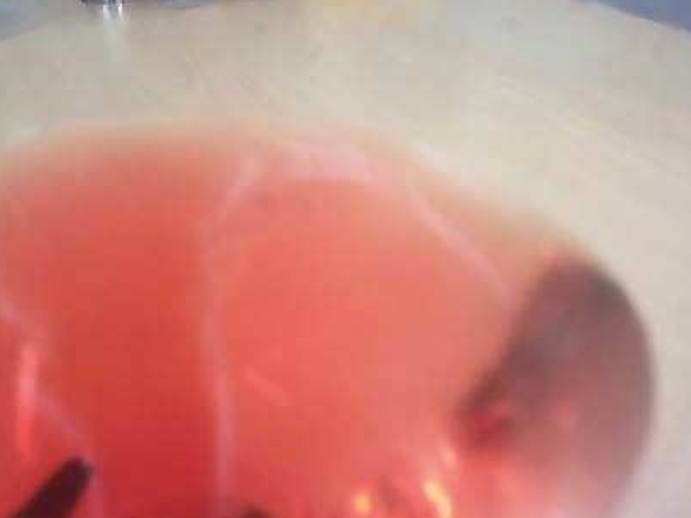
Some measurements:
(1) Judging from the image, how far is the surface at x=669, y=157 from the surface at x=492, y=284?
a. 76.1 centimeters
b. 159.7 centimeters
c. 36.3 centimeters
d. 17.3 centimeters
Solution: d.
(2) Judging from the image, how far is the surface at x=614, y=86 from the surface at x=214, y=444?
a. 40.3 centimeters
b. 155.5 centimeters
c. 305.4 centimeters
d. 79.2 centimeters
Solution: a.
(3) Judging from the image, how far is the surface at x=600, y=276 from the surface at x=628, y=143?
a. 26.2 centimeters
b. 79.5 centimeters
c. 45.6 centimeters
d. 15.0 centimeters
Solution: d.
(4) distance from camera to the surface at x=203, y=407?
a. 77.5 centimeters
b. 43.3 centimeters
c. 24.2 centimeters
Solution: c.
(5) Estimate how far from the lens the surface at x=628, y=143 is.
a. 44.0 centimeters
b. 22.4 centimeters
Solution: a.
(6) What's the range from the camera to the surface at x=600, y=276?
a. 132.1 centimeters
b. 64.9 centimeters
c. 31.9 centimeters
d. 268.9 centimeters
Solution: c.
